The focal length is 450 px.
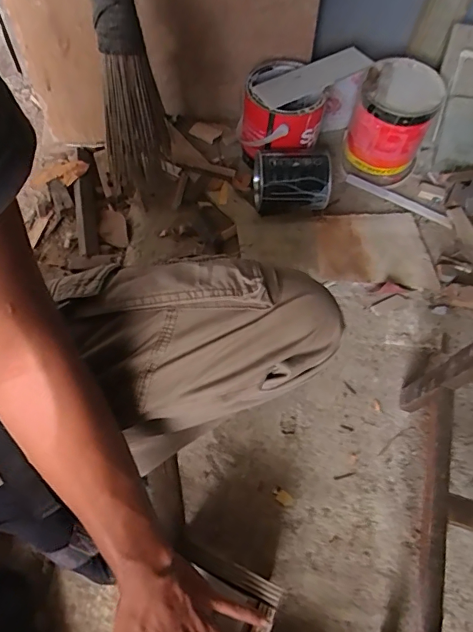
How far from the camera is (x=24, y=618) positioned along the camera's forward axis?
0.525m

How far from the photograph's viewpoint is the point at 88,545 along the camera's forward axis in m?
0.538

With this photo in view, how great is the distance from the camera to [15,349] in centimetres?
27.4

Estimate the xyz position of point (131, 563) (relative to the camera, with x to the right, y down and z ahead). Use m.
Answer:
(-0.089, 0.209, 0.387)

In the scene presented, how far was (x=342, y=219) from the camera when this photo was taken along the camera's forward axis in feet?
2.722

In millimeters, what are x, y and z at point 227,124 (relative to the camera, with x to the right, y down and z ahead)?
(-19, -399, 914)

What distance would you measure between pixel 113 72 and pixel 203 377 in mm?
550

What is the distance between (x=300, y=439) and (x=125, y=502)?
347 mm

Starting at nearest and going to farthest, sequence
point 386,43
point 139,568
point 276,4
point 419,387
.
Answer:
point 139,568
point 419,387
point 276,4
point 386,43

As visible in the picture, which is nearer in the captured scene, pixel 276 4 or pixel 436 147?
pixel 276 4

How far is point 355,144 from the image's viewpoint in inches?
34.92

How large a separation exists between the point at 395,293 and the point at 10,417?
2.074 feet

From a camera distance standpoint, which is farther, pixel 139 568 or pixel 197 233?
pixel 197 233

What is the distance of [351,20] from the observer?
840mm

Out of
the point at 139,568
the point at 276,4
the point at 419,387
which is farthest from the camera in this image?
the point at 276,4

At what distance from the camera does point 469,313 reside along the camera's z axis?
2.518 feet

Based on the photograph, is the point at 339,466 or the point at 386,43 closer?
the point at 339,466

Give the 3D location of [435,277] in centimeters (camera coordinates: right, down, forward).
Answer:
(35.3, -6.9, 78.8)

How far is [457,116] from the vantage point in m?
0.876

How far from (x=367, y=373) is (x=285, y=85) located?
1.705 ft

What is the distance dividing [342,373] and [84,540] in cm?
42.1

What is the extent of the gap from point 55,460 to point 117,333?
110 mm

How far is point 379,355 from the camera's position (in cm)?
72.8
